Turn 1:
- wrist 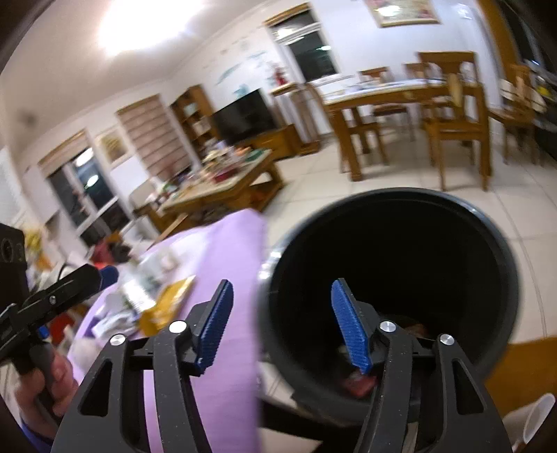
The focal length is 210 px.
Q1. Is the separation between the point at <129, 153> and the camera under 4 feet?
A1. no

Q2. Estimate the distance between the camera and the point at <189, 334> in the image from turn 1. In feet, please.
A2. ~0.2 feet

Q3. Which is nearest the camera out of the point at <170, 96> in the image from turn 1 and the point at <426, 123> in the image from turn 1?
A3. the point at <426, 123> in the image from turn 1

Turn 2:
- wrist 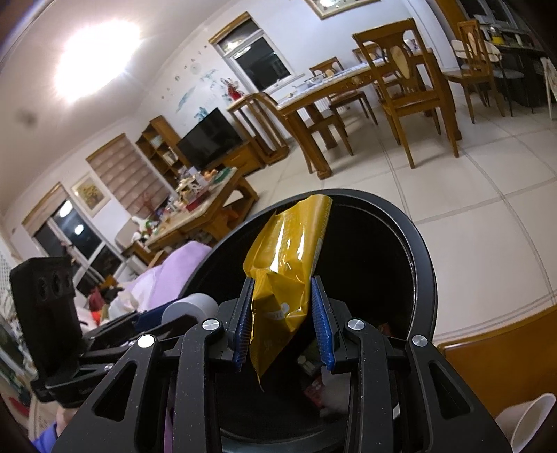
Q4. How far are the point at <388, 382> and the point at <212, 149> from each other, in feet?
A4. ~13.7 feet

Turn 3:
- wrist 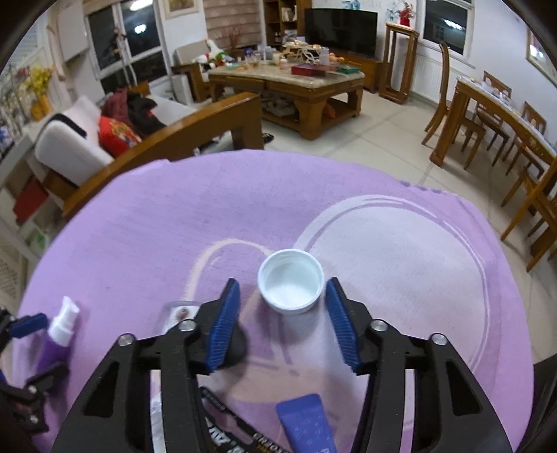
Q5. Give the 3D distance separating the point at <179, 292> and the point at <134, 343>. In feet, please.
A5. ~0.2 feet

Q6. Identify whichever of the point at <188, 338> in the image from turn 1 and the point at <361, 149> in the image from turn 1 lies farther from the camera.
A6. the point at <361, 149> in the image from turn 1

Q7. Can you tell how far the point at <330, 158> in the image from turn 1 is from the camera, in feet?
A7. ~9.3 feet

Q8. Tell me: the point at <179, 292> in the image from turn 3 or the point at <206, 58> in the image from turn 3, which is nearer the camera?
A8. the point at <179, 292> in the image from turn 3

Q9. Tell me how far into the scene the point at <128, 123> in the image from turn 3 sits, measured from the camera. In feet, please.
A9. ~2.9 feet

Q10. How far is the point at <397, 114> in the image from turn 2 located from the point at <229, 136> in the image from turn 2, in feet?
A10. ~9.6 feet

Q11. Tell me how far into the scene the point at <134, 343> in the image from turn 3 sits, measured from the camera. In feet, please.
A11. ~0.2 feet

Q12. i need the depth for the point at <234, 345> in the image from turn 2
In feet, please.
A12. ~0.2 feet

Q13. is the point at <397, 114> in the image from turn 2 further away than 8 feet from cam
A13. no

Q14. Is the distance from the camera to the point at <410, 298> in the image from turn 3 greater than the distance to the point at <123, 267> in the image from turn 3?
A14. no

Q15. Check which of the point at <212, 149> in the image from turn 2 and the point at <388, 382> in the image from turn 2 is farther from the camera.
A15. the point at <212, 149> in the image from turn 2

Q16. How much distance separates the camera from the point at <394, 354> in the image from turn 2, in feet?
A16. ~0.2 feet

